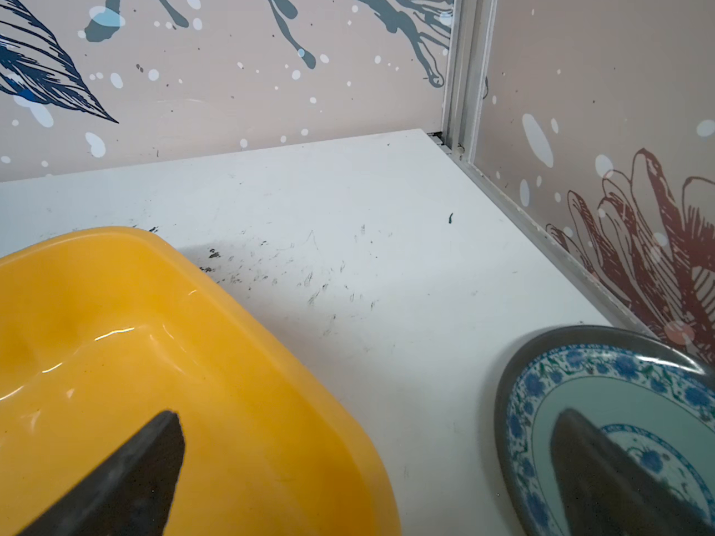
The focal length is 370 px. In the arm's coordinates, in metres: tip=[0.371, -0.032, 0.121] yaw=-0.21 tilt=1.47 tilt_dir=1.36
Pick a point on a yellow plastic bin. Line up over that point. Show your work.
Yellow plastic bin: at (5, 375)
Spot straight below the gripper: (369, 501)
Error right in the picture ≈ -0.202 m
Error up in the picture ≈ 0.076 m
Picture right, in the arm's axes = (cos(yaw), sin(yaw)) = (cos(-0.21), sin(-0.21)) = (0.978, -0.208)
Picture up, in the arm's axes = (-sin(yaw), cos(yaw)) = (0.208, 0.978)
Move = error right × picture right + error up × picture up = -0.202 × (0.978, -0.208) + 0.076 × (0.208, 0.978) = (-0.182, 0.116) m
Target = tip + move = (0.371, -0.032) + (-0.182, 0.116) = (0.189, 0.084) m
Length of the move = √((-0.182)² + 0.116²) = 0.216 m
Lined up before the move (within 0.02 m)? 0.216 ≥ 0.02, so no
